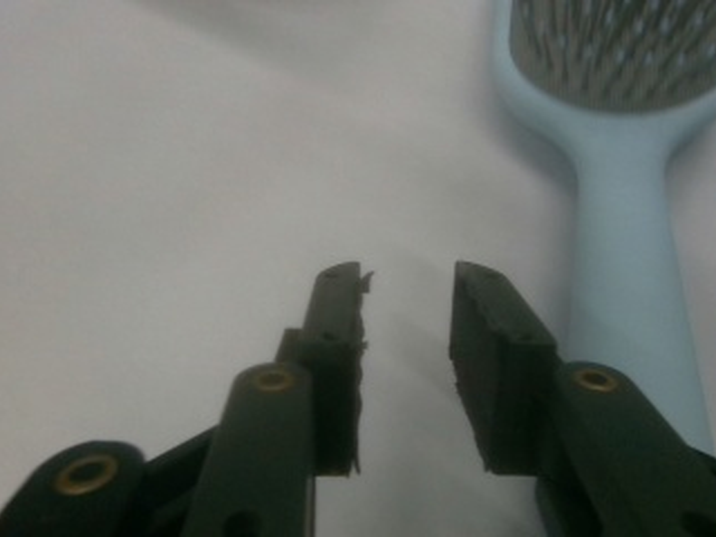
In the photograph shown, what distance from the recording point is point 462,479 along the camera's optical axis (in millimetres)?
118

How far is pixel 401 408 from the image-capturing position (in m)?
0.13

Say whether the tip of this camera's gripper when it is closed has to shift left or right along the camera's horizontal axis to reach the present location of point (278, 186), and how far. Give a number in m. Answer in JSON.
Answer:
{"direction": "left", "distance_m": 0.036}

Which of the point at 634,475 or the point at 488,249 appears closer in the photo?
the point at 634,475

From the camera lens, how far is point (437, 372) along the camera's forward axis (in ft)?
0.42

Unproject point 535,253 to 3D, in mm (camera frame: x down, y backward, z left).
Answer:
(-4, -138, -51)

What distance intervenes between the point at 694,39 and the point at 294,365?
13.1cm

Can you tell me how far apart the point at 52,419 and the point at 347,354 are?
115 millimetres

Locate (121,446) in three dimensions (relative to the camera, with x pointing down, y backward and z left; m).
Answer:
(0.022, -0.061, 0.030)

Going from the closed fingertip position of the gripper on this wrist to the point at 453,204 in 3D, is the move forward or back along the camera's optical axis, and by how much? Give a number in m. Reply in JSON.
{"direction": "forward", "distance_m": 0.036}

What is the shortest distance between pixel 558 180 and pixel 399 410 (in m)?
0.08

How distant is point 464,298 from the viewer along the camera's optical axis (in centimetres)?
9.2

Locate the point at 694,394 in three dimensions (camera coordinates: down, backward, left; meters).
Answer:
(0.023, -0.089, -0.063)

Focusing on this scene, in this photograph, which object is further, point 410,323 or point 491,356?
point 410,323

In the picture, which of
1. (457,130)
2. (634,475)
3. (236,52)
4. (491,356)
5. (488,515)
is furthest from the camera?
(236,52)

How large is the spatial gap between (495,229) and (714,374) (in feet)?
0.22

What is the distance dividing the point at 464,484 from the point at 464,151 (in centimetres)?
9.8

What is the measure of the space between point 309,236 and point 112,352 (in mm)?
69

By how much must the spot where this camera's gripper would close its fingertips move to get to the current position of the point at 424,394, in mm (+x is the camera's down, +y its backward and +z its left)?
(25, -15, -7)

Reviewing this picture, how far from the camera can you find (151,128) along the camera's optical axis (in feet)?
0.60

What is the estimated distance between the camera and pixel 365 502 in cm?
11.9

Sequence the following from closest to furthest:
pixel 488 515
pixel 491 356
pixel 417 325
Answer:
pixel 491 356, pixel 488 515, pixel 417 325

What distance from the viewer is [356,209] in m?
0.15

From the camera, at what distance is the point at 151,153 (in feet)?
0.58

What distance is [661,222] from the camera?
0.12m

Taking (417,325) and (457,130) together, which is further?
(457,130)

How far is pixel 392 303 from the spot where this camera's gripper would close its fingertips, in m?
0.03
